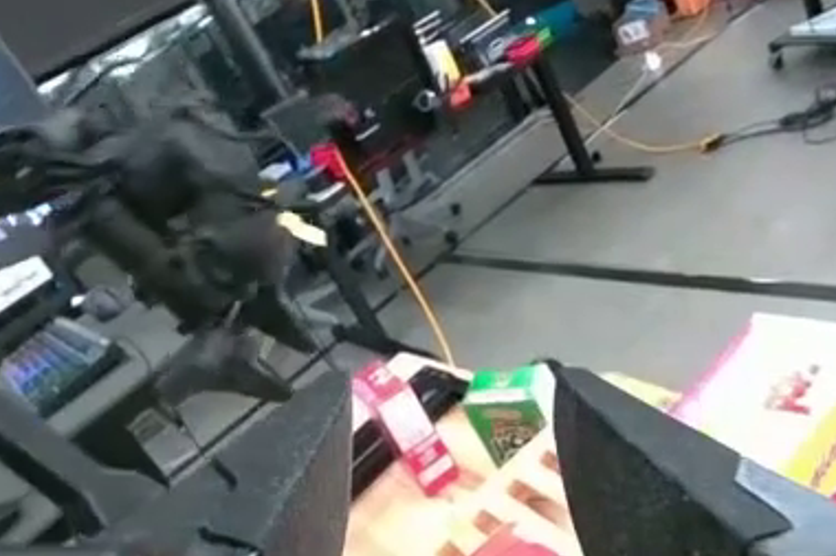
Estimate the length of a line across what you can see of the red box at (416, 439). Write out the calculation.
Real size ≈ 14.1 cm
Edges: (365, 370), (449, 482)
Apparent size = √((449 − 365)² + (482 − 370)²) = 140 px
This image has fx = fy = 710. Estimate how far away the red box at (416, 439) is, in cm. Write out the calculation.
Depth = focal length × real size / apparent size = 710 × 14.1 / 140 = 71.5 cm
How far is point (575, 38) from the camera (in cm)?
480.6
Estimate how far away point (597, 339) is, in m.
2.347
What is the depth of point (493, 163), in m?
4.428
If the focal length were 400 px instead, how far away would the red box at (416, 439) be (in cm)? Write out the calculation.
Depth = focal length × real size / apparent size = 400 × 14.1 / 140 = 40.3 cm
